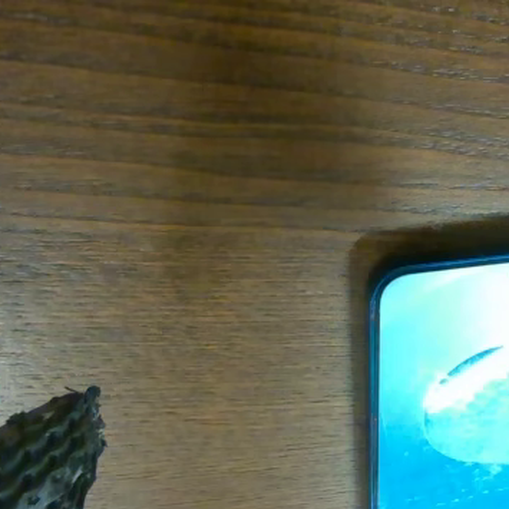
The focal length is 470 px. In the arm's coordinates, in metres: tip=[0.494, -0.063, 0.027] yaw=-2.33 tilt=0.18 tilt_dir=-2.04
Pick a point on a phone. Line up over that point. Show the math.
Phone: at (499, 329)
Going straight down, the gripper lands at: (299, 335)
Error right in the picture: about 0.053 m
Error up in the picture: about 0.004 m
Picture right, in the arm's axes = (cos(yaw), sin(yaw)) = (cos(-2.33), sin(-2.33)) = (-0.688, -0.725)
Picture up, in the arm's axes = (-sin(yaw), cos(yaw)) = (0.725, -0.688)
Move = error right * picture right + error up * picture up = 0.053 * (-0.688, -0.725) + 0.004 * (0.725, -0.688) = (-0.034, -0.041) m
Goal = tip + move = (0.494, -0.063) + (-0.034, -0.041) = (0.460, -0.104) m
Distance to move = sqrt((-0.034)^2 + (-0.041)^2) = 0.053 m
Lined up before moving (within 0.02 m)? 0.053 >= 0.02, so no
